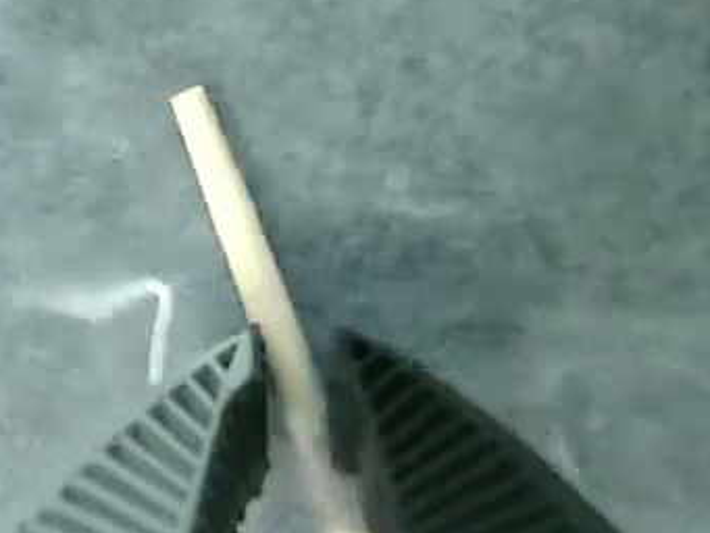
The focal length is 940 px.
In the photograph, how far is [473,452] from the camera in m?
0.101

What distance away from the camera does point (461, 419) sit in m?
0.107

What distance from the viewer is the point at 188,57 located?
4.76 inches

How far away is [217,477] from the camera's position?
102 millimetres

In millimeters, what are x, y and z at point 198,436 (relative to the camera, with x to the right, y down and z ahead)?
(-17, 18, 103)

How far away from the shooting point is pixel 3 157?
0.409ft

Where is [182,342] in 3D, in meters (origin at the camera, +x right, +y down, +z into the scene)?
(-0.025, 0.011, 0.139)

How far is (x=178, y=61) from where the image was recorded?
12.1cm

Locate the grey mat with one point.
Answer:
[677, 13]

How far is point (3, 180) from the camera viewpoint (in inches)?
4.96

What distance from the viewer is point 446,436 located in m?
0.104
